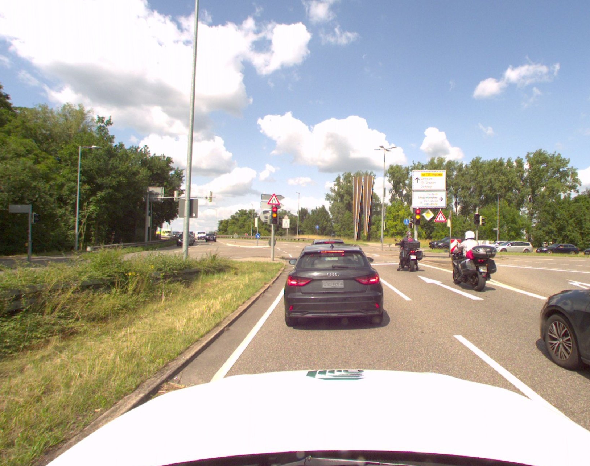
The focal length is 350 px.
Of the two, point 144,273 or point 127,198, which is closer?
point 144,273

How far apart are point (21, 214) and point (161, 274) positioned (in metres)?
23.1

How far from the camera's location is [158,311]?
6591 millimetres

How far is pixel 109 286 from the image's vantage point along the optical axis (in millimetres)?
6836

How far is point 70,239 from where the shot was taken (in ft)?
105

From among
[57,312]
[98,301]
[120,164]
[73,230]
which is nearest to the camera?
[57,312]

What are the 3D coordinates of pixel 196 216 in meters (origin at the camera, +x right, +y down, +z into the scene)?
(-3.06, -0.51, 11.62)

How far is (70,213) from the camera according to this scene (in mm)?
32204

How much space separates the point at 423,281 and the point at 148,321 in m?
8.40

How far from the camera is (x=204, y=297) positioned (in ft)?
26.3

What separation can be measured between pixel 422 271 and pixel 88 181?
34.8 m

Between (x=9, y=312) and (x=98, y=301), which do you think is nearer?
(x=9, y=312)

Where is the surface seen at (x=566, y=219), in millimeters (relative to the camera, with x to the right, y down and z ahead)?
(56639, -2852, 67719)

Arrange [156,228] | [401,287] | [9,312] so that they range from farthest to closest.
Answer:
[156,228] > [401,287] > [9,312]

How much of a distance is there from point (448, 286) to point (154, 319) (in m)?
7.95

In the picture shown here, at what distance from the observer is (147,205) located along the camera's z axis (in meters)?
49.0

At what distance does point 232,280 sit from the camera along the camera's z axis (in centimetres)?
1139

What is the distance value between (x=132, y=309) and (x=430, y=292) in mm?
7044

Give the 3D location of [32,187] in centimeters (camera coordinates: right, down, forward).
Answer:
(-1735, -298, 2556)

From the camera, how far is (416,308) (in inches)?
280

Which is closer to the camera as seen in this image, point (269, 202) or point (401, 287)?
point (401, 287)

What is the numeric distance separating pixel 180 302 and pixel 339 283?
3.56 meters

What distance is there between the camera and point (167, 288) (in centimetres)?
843
